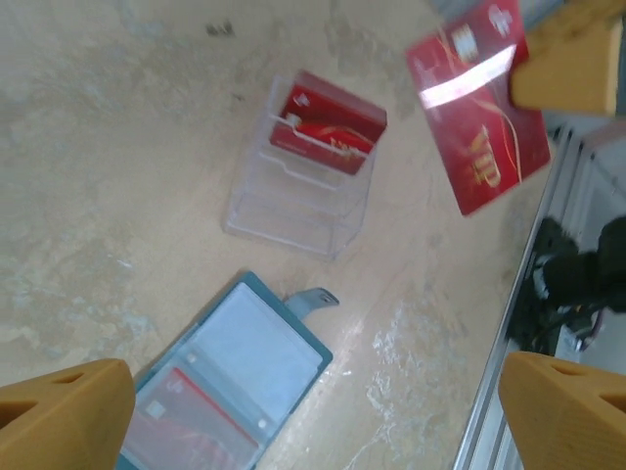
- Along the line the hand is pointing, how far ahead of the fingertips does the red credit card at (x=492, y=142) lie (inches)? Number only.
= 4.2
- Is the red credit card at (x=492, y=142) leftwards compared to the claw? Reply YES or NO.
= NO
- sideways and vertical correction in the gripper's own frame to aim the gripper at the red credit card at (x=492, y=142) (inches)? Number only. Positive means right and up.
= 3.2, 1.3
